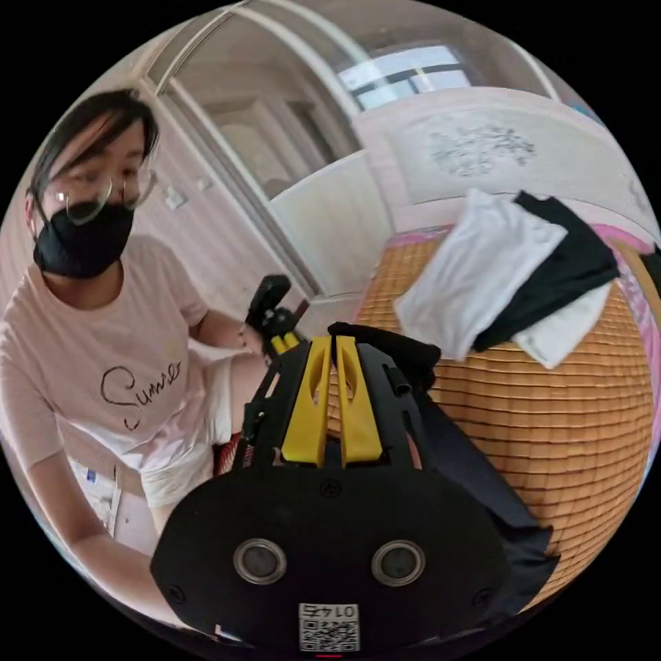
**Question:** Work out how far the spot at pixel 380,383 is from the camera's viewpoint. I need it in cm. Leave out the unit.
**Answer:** 8.2

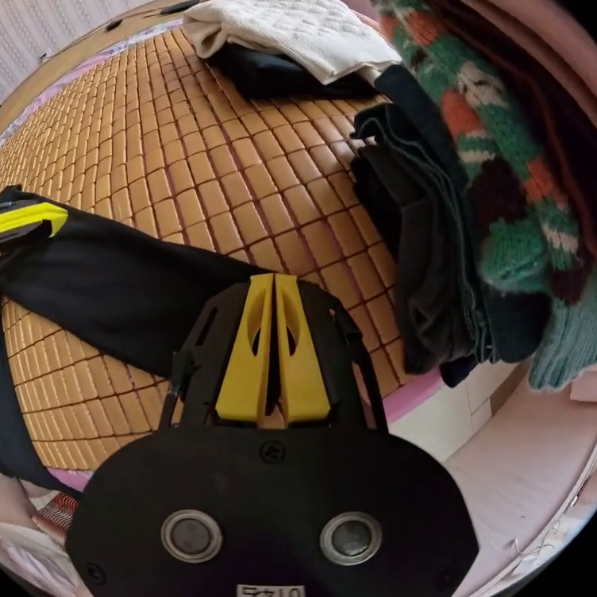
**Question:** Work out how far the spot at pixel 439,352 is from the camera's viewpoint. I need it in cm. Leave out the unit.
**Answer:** 15.5

